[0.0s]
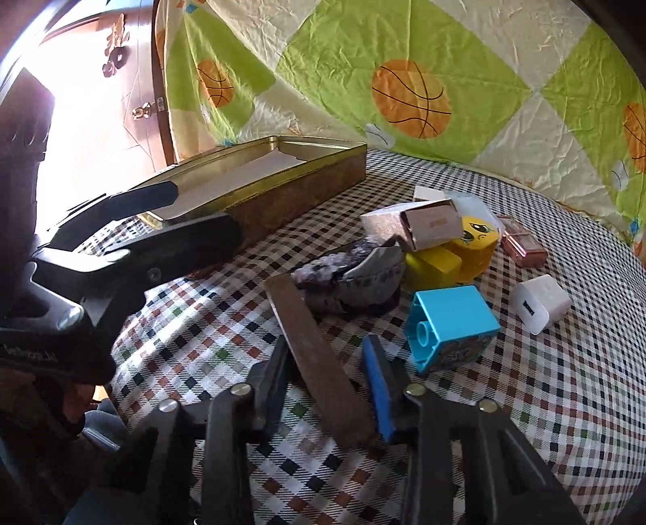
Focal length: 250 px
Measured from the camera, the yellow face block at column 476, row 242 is 15.1 cm away.
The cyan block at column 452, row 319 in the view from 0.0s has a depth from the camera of 10.3 cm.
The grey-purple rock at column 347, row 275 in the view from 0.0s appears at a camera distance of 12.7 cm.
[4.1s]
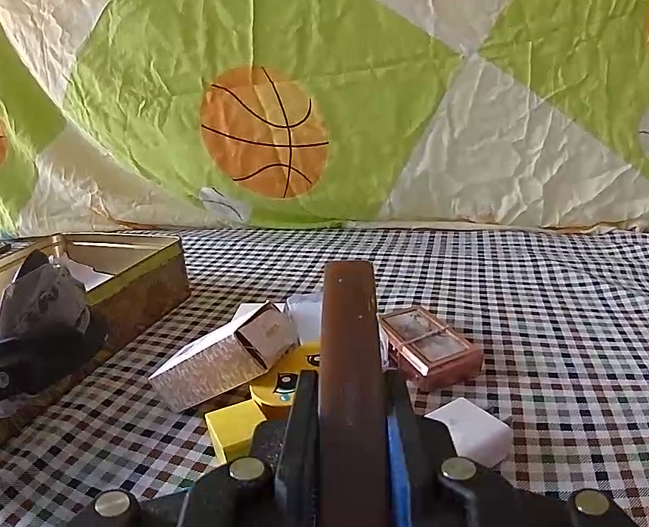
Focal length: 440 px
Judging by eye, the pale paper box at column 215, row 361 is 20.3 cm from the camera.
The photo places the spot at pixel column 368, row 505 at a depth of 8.1 cm.
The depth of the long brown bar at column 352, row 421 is 9.6 cm.
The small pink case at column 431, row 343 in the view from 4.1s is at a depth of 25.7 cm.
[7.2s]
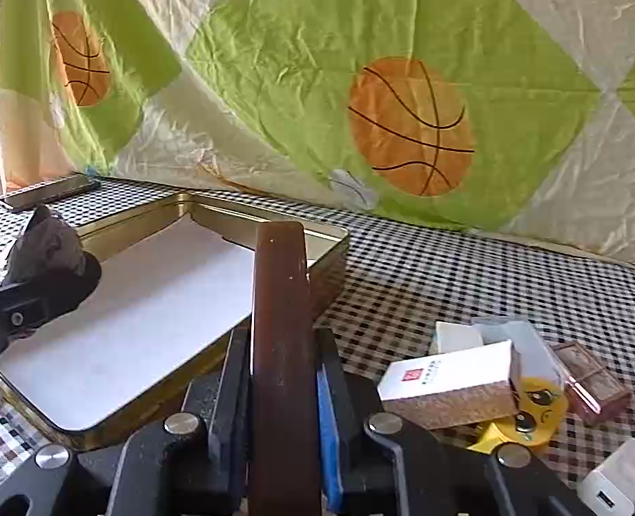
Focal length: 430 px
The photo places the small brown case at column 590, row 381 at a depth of 23.9 cm.
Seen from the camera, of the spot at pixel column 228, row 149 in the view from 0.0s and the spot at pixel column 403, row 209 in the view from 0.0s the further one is the spot at pixel column 228, row 149 in the view from 0.0s.
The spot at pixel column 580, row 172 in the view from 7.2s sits 42.6 cm from the camera.
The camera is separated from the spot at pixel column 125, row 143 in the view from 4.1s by 53.3 cm.
